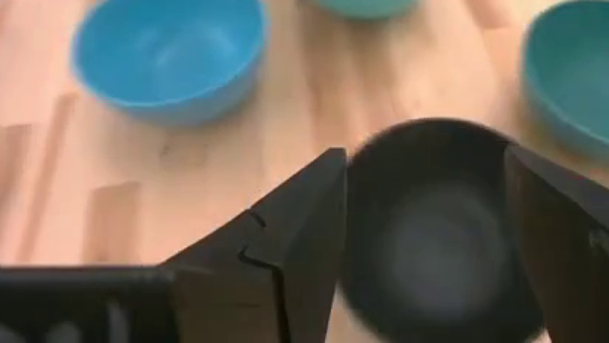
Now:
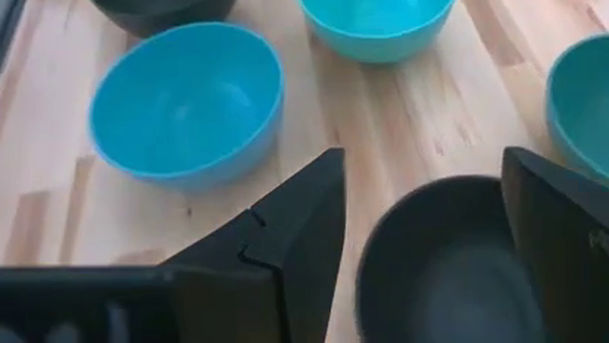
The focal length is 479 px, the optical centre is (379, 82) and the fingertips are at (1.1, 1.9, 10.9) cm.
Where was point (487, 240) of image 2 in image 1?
[458, 184]
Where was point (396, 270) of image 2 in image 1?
[367, 203]
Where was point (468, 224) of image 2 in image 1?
[441, 169]
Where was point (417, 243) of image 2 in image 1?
[389, 180]
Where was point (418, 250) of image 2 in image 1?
[390, 188]
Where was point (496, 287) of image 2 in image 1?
[464, 229]
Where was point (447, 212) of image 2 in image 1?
[421, 155]
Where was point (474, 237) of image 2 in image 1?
[446, 182]
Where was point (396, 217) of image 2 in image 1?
[370, 153]
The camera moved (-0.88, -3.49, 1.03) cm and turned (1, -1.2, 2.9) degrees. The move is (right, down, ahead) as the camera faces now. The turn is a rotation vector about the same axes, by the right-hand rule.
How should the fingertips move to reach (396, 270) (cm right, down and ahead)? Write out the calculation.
In image 1: (367, 203)
Lens distortion: small
Corrected for the turn = (367, 203) rotated by (-1, 1.2, -2.9) degrees = (383, 212)
Parallax in y = 212 - 270 = -58 px
Pixels from centre = 212 - 82 = 130 px
Depth = (focal length * move down - pixels from centre * move ahead) / parallax = (479 * (-3.49) - 130 * 1.03) / (-58) = (-1671.71 - 133.9) / (-58) = -1805.61 / (-58) = 31.1 cm
Right of the camera = (x - centre x) * depth / focal length = (396 - 379) * 31.1 / 479 = 1.1 cm
Down from the camera = (y - centre y) * depth / focal length = (270 - 82) * 31.1 / 479 = 12.2 cm
Offset = (right, down, depth) - fingertips = (1.1, 12.2, 31.1) - (1.1, 1.9, 10.9) = (0.0, 10.3, 20.2) cm
Between the fingers? no
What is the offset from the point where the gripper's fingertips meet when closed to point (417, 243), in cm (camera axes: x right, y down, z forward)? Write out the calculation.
In image 1: (389, 180)
Lens distortion: small
Corrected for the turn = (389, 180) rotated by (-1, 1.2, -2.9) degrees = (404, 188)
Parallax in y = 188 - 243 = -55 px
Pixels from centre = 188 - 82 = 106 px
Depth = (focal length * move down - pixels from centre * move ahead) / parallax = (479 * (-3.49) - 106 * 1.03) / (-55) = (-1671.71 - 109.18) / (-55) = -1780.89 / (-55) = 32.4 cm
Right of the camera = (x - centre x) * depth / focal length = (417 - 379) * 32.4 / 479 = 2.6 cm
Down from the camera = (y - centre y) * depth / focal length = (243 - 82) * 32.4 / 479 = 10.9 cm
Offset = (right, down, depth) - fingertips = (2.6, 10.9, 32.4) - (1.1, 1.9, 10.9) = (1.5, 9.0, 21.5) cm
Between the fingers? no
